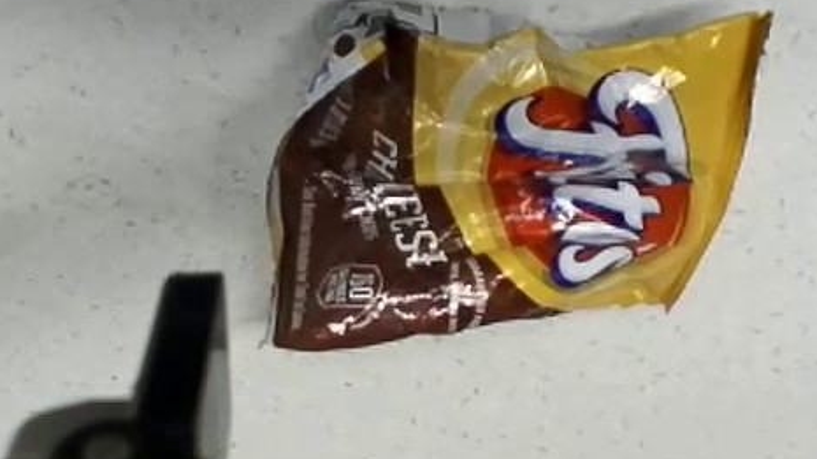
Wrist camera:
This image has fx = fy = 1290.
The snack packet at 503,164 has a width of 12 centimeters.
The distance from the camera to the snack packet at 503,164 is 33 centimeters.
